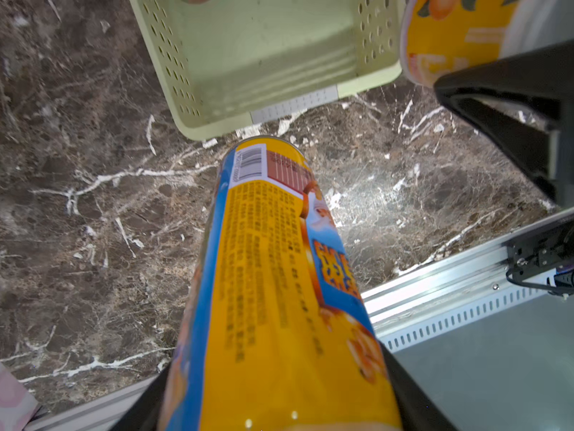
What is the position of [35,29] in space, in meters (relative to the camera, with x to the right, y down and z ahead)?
(-0.263, -0.182, 0.247)

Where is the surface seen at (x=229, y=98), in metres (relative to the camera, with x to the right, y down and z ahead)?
(-0.069, -0.128, 0.281)

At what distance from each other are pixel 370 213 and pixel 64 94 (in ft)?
1.292

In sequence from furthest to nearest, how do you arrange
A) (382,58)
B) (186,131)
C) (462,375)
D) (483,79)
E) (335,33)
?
(462,375) → (335,33) → (382,58) → (186,131) → (483,79)

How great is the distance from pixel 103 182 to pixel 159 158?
76 millimetres

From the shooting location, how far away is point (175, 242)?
0.326 m

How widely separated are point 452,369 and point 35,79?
725 mm

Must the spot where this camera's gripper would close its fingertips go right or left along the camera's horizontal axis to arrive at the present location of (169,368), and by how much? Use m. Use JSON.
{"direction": "left", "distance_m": 0.033}

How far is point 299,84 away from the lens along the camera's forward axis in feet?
0.933

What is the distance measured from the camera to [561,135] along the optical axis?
86mm

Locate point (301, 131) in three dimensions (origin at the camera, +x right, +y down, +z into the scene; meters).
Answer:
(0.017, -0.098, 0.301)

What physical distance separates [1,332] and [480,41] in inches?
23.52

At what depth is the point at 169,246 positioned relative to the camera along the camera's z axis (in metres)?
0.327

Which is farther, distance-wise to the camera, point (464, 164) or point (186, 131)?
point (464, 164)

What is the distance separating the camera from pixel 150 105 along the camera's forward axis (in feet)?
0.908

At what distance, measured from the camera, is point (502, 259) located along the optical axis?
0.386 m

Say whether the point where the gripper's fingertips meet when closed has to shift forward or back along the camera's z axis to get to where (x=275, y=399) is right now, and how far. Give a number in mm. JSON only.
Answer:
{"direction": "back", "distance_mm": 49}

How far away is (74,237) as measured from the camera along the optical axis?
0.311 metres

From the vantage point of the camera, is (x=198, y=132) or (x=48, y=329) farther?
(x=48, y=329)

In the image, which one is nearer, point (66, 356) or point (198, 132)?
point (198, 132)

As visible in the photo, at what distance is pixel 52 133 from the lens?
0.275 meters

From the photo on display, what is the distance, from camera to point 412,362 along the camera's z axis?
0.429 m

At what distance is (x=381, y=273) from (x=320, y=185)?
16.3 cm

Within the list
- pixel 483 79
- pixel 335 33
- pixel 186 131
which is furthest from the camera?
pixel 335 33

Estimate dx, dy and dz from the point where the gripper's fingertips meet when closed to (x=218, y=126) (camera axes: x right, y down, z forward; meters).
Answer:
(-0.060, -0.124, 0.118)

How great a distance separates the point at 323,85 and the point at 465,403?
0.602 meters

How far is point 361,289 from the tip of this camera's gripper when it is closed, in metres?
0.310
